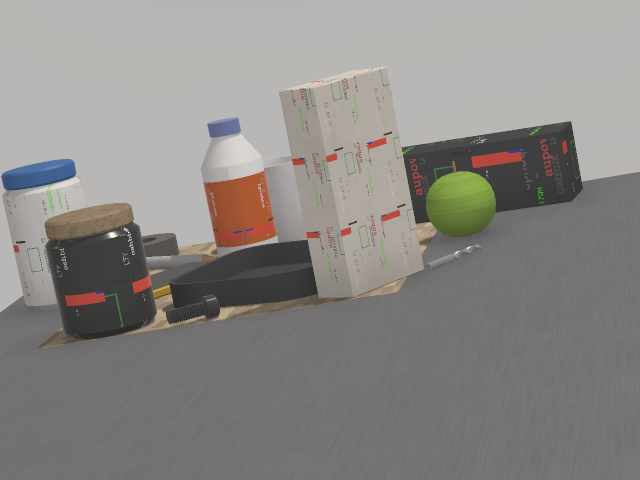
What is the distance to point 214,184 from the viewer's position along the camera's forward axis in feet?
6.654

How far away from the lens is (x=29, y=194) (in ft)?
6.388

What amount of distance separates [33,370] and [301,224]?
461mm

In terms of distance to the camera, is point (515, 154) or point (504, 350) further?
point (515, 154)

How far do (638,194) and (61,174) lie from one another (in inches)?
20.59

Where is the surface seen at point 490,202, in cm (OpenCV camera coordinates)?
(15.0, -3.3, 192.0)

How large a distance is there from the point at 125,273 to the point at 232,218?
26.7 centimetres

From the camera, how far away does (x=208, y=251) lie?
2.138 meters

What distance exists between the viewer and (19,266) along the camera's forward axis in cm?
197.6

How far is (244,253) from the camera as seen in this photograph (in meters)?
1.958

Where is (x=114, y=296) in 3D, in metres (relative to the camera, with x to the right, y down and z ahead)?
(-0.167, 0.046, 1.773)

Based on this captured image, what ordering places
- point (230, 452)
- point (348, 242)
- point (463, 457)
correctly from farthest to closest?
point (348, 242)
point (230, 452)
point (463, 457)

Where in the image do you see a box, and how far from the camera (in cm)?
(352, 182), 174.7 cm

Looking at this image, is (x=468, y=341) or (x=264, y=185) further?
(x=264, y=185)

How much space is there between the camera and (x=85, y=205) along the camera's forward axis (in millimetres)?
1981

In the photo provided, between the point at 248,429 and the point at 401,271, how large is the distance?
1.442 ft

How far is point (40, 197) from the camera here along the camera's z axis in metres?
1.947

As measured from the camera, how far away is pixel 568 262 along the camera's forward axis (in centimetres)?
172.2
